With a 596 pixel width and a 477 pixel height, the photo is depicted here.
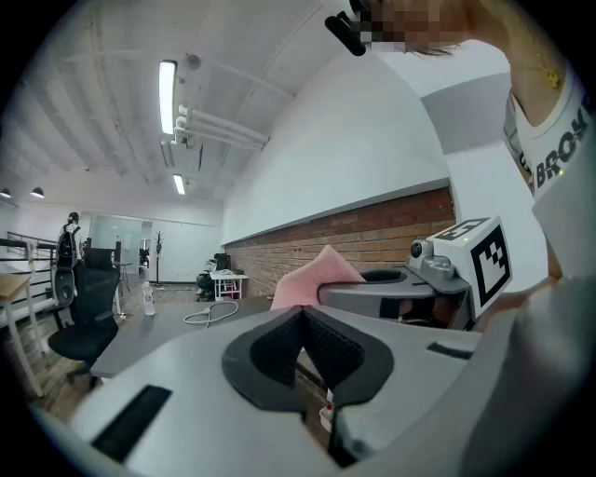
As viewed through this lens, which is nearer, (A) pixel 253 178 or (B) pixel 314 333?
(B) pixel 314 333

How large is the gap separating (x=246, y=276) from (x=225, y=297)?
29.08 inches

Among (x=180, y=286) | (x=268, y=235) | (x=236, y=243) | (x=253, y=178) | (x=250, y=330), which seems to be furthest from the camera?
(x=180, y=286)

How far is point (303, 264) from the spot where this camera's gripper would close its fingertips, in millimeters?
1142

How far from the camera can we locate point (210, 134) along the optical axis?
1648 mm

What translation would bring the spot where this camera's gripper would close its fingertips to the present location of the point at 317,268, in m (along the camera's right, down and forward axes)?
(0.009, -0.025, 0.010)

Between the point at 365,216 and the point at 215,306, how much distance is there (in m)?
1.241

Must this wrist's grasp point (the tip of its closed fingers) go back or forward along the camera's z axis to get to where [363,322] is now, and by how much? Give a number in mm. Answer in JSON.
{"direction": "back", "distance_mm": 38}

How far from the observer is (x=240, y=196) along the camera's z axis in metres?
2.828

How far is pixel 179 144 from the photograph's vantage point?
1.753 metres

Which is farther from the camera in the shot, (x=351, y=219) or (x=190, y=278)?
(x=190, y=278)

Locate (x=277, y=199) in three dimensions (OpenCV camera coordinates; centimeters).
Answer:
(-20.1, -36.9, 139.4)

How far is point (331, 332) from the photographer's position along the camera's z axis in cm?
7.0

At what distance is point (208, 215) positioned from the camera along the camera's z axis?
4.925 metres

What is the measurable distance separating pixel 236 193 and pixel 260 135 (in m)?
1.801

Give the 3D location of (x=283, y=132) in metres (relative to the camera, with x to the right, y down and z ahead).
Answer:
(-0.175, -1.278, 1.505)

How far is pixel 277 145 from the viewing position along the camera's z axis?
1.574 meters

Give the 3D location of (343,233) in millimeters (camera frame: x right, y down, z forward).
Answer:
(308, -19, 928)

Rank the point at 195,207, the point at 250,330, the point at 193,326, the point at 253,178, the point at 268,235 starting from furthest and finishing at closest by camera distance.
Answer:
the point at 195,207 > the point at 253,178 > the point at 268,235 > the point at 193,326 > the point at 250,330

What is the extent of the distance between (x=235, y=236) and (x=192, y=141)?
6.689ft

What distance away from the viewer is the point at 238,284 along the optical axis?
7.848 feet

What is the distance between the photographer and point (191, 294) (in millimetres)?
3308

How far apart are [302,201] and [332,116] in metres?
0.704

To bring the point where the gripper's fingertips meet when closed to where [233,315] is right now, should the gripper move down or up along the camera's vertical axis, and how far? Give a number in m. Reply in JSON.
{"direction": "down", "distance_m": 0.477}

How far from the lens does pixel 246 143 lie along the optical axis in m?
1.917

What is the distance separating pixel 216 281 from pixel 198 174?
2.926 m

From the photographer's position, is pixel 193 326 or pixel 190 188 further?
pixel 190 188
